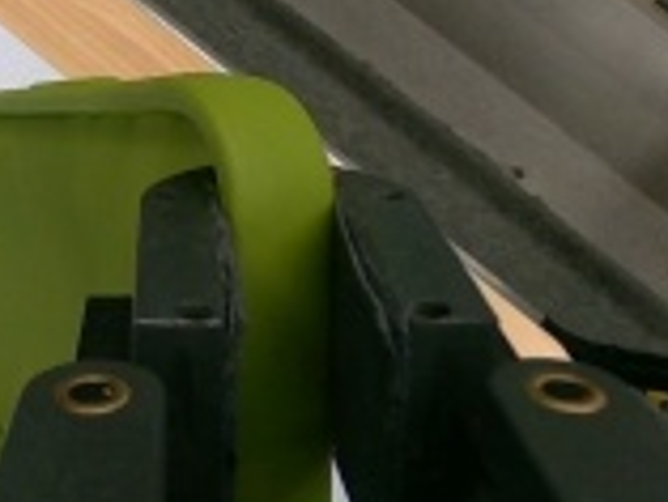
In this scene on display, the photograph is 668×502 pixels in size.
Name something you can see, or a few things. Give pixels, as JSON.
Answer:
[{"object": "green phone case", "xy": [74, 240]}]

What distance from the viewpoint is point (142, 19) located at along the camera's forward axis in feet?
1.749

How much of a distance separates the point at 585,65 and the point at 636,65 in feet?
0.498

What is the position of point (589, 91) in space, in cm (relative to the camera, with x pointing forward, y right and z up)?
(186.4, 48.4, 31.1)

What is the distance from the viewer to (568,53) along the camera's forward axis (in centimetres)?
190.7

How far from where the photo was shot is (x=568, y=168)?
67.13 inches

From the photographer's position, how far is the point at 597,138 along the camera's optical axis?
179.8cm

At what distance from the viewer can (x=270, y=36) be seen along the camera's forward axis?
152.6 cm

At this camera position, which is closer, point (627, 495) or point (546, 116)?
point (627, 495)

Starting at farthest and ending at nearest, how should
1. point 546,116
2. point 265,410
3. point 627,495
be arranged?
point 546,116 → point 265,410 → point 627,495

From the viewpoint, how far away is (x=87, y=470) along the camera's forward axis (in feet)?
0.198

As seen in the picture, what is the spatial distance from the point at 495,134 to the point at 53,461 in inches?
64.73

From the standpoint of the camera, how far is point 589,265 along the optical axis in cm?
159.4

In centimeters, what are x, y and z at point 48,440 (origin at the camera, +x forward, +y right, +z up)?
(6.3, -2.0, -1.3)

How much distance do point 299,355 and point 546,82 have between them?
1.800 m

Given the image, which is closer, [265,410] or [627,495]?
[627,495]

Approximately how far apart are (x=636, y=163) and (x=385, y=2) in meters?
0.553

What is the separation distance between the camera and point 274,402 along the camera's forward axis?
0.305 feet
